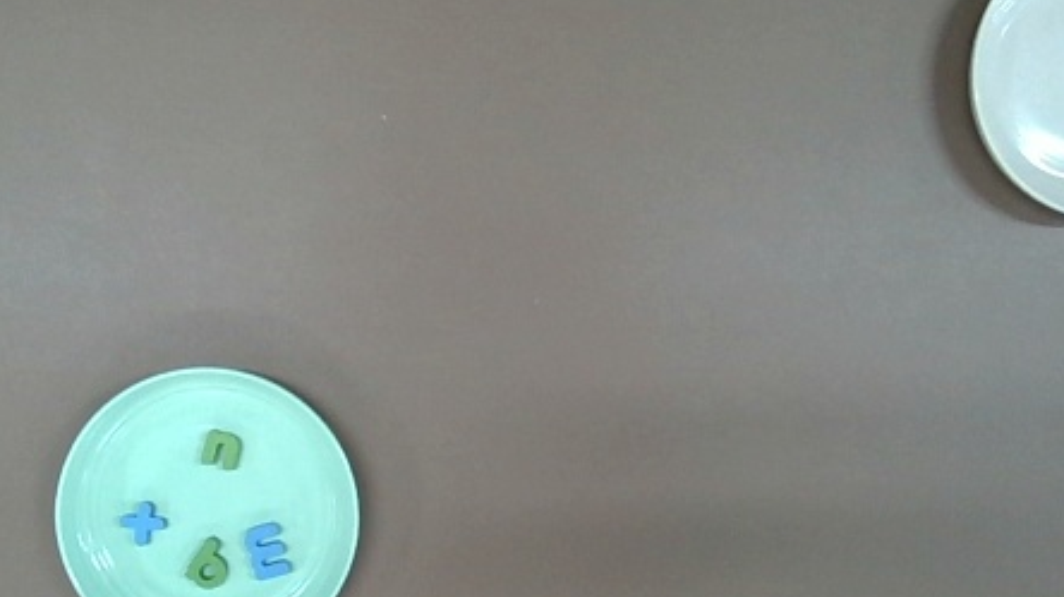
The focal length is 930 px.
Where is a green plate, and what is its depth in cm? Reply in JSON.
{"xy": [121, 569], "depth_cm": 63.2}
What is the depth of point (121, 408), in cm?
61.1
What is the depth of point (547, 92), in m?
0.63
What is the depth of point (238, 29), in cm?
61.4
